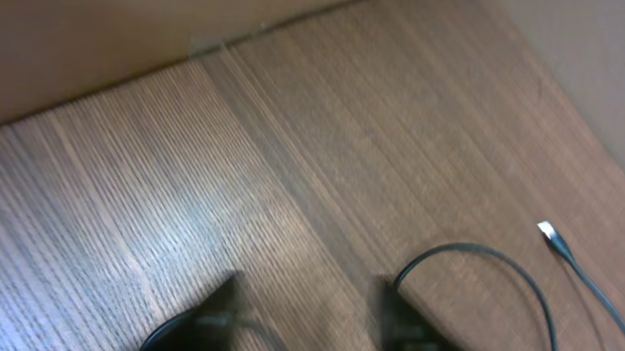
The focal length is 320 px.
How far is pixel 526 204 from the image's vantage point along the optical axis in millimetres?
243

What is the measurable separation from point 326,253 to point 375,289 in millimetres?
37

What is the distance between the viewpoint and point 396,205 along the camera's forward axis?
21.2 cm

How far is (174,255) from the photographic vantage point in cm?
16.6

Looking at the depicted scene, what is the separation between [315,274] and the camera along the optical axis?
18.5 cm

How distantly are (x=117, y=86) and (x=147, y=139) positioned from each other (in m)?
0.034

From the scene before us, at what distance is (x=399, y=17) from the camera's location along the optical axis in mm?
259

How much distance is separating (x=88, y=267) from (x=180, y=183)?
0.191 ft

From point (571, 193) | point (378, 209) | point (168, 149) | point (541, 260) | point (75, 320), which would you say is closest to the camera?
point (75, 320)

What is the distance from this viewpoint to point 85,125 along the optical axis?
0.559 feet

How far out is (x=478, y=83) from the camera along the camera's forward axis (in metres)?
0.265

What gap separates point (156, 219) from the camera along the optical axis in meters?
0.168

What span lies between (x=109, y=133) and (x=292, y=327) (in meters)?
0.145

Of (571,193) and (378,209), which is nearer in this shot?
(378,209)

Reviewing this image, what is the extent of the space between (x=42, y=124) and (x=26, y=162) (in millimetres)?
21

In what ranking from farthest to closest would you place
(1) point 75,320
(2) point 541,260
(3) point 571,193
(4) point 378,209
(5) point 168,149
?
(3) point 571,193
(2) point 541,260
(4) point 378,209
(5) point 168,149
(1) point 75,320

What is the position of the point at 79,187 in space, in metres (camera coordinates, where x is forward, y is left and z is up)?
(0.164, 0.120, -0.006)

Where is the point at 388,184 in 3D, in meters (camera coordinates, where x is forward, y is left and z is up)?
(0.215, -0.051, -0.006)

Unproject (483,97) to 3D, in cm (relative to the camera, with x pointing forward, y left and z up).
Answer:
(26.2, -14.1, 6.4)

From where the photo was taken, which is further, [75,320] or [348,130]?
[348,130]

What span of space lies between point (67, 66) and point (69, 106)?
23mm

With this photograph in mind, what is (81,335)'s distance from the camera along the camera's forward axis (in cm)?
14.7

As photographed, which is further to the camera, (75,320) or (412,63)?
(412,63)
